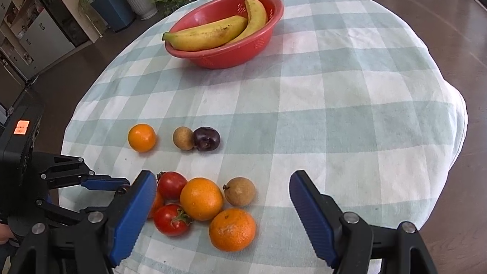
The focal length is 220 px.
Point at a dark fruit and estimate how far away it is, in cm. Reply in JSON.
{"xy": [205, 138], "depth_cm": 23.0}
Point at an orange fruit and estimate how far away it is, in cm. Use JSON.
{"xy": [233, 228], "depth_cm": 15.0}
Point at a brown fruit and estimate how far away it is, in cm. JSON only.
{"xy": [239, 191], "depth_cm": 17.5}
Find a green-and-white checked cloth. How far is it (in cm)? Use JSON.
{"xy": [347, 99], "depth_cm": 21.4}
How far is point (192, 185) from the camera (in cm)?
18.6
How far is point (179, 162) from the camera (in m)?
0.25
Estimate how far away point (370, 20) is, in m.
0.28
